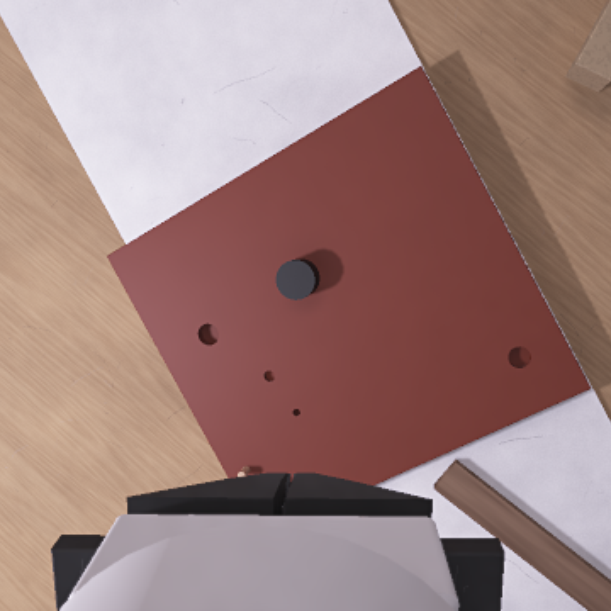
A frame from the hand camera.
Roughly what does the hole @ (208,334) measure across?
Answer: 1.3 cm
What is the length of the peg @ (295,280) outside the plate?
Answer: 1.4 cm
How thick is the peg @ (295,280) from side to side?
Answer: 2.3 cm
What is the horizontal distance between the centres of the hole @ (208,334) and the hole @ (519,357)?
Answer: 18.3 cm
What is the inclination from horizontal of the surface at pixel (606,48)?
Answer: 0 deg
